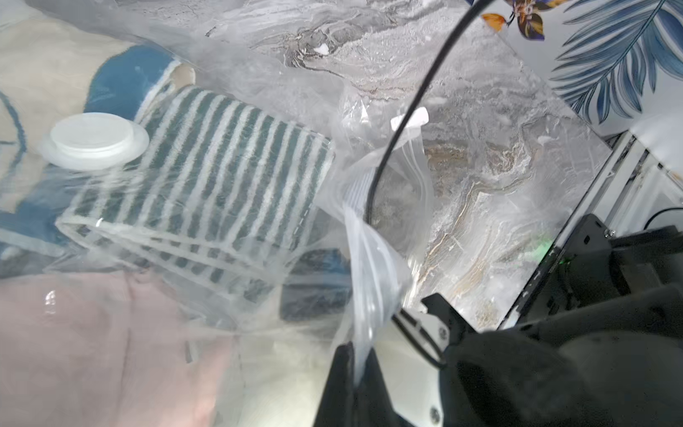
The surface at (633, 180) has a depth from the camera of 0.420 m.
The picture puts the surface at (276, 123) at a depth of 0.305 m.
Looking at the surface at (101, 233) and the surface at (222, 58), the one further back is the surface at (222, 58).
Comparing the surface at (182, 218) and the surface at (344, 37), the more distant object is the surface at (344, 37).
The range from the camera to the surface at (515, 289) is 0.333 m.
A string stretched from the surface at (633, 180) to the surface at (276, 123) would measure 0.552 m.
